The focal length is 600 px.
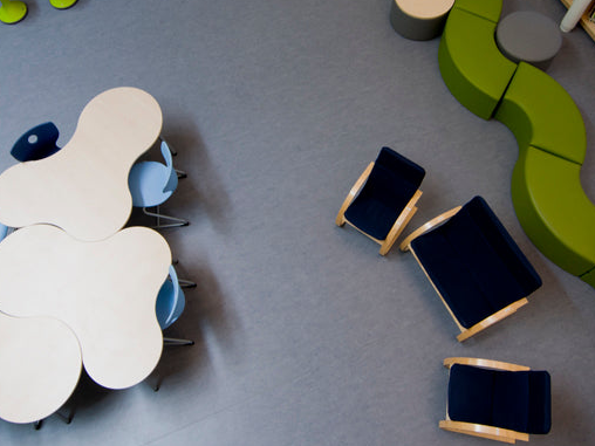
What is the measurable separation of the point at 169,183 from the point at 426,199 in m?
2.04

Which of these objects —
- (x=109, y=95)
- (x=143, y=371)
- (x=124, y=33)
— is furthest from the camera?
(x=124, y=33)

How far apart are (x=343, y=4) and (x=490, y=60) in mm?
1536

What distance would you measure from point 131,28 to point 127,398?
10.8 feet

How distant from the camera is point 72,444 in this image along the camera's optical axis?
4.28 meters

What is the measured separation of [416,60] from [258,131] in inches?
62.6

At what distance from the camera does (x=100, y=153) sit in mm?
4362

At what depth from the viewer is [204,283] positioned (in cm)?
465

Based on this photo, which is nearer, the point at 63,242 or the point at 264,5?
the point at 63,242

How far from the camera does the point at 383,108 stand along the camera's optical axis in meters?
5.17

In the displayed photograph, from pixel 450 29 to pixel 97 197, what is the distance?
3166 mm

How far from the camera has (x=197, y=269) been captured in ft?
15.4

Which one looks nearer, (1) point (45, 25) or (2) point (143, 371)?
(2) point (143, 371)

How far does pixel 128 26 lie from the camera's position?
5.53m

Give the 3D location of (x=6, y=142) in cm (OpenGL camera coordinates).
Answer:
(-249, 70, -507)

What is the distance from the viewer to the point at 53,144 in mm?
4602

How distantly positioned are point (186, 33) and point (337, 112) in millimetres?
1648

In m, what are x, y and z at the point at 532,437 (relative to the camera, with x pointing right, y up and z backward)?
(1.57, -1.42, -4.28)

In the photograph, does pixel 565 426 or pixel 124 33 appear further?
pixel 124 33

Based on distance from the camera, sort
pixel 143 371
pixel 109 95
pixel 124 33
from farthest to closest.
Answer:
pixel 124 33 → pixel 109 95 → pixel 143 371

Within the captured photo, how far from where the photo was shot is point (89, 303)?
397cm

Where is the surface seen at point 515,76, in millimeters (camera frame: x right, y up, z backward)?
(1759, 1191, -4810)

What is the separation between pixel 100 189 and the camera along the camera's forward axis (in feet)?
14.0
